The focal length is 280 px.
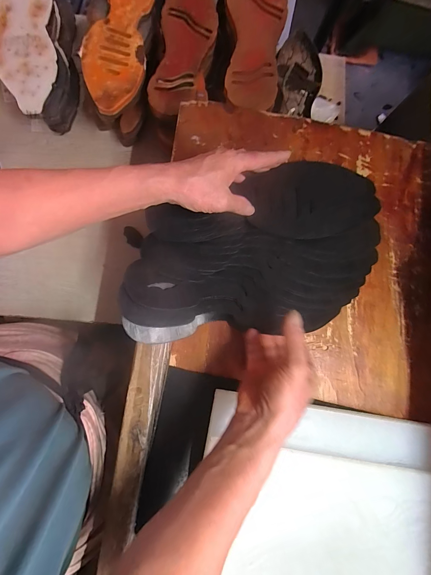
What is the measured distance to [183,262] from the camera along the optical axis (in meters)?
0.372

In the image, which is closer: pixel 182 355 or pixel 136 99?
pixel 182 355

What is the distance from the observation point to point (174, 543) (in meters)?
0.246

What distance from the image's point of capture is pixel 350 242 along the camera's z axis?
40.0cm

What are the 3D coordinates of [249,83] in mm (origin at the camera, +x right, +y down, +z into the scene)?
(59, -352, 490)

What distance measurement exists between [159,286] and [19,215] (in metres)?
0.161

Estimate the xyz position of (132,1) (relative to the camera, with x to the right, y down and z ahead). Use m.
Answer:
(-0.146, -0.502, 0.499)

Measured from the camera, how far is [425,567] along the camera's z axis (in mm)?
342

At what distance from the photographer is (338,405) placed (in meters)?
0.388

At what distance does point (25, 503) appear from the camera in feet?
0.702

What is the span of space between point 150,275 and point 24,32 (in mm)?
518

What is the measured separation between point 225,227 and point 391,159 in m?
0.286

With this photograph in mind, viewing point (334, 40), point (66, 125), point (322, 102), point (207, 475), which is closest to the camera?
point (207, 475)

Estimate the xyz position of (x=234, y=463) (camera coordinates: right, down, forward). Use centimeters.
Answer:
(1.8, 16.4, 26.4)

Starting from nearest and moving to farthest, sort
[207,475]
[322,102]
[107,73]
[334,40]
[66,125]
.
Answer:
[207,475] < [107,73] < [66,125] < [322,102] < [334,40]

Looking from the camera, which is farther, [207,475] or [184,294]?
[184,294]

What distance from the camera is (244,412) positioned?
0.952 ft

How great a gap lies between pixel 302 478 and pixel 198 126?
489mm

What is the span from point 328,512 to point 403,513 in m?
0.094

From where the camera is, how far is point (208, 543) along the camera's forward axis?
0.244m

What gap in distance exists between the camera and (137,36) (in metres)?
0.490

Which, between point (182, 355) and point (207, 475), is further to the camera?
point (182, 355)

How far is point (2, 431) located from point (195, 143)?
15.84 inches
